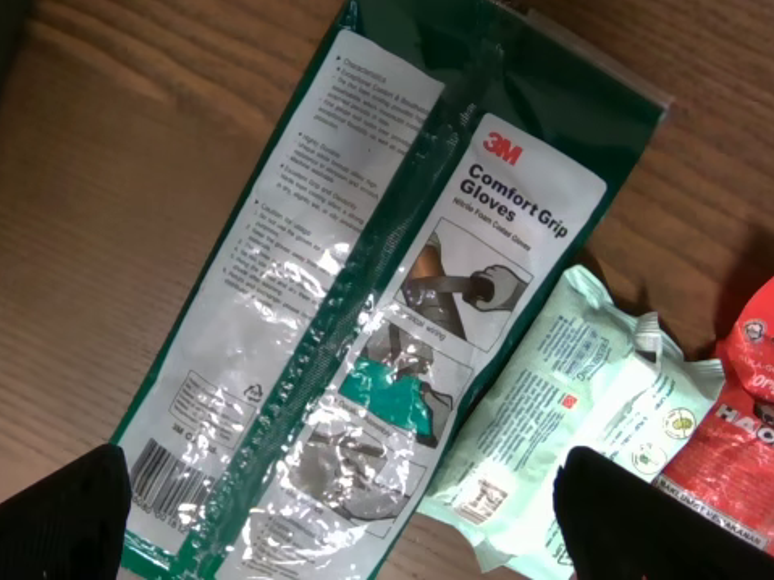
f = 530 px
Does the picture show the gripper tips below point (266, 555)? No.
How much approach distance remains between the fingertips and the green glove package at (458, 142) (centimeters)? 14.5 centimeters in the pointing direction.
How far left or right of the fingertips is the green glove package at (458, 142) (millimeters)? Looks like 49 millimeters right.
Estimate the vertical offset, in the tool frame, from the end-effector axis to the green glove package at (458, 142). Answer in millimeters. Move the gripper 32 millimeters up.
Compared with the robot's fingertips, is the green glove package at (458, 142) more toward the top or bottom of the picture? The green glove package at (458, 142) is closer to the top edge than the robot's fingertips.
